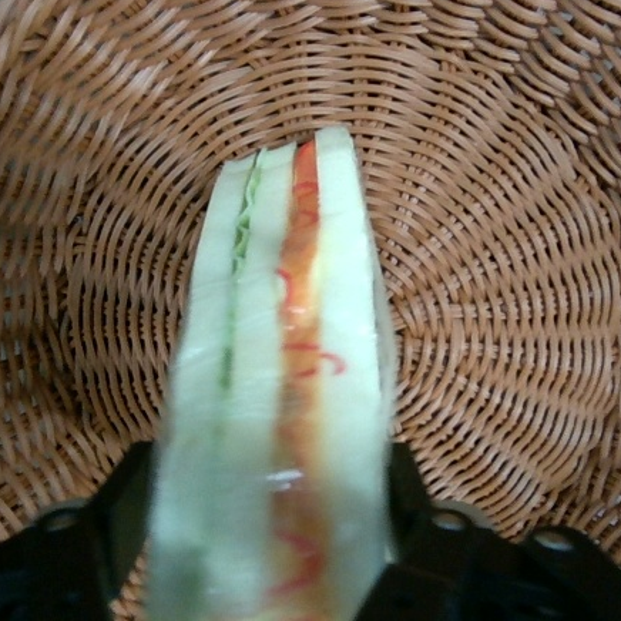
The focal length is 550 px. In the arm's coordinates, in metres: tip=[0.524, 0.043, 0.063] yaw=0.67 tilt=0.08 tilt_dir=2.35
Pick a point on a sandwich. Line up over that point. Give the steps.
Sandwich: at (284, 363)
Spot straight below the gripper: (274, 463)
Gap right in the image ≈ 0.005 m
Gap up in the image ≈ 0.035 m
Image right, in the arm's axes = (cos(yaw), sin(yaw)) = (cos(0.67), sin(0.67)) = (0.784, 0.621)
Image up, in the arm's axes = (-sin(yaw), cos(yaw)) = (-0.621, 0.784)
Move = gap right × image right + gap up × image up = 0.005 × (0.784, 0.621) + 0.035 × (-0.621, 0.784) = (-0.018, 0.031) m
Goal = tip + move = (0.524, 0.043) + (-0.018, 0.031) = (0.506, 0.074) m
Distance to move = √((-0.018)² + 0.031²) = 0.036 m
Lined up already (within 0.02 m)? 0.036 ≥ 0.02, so no
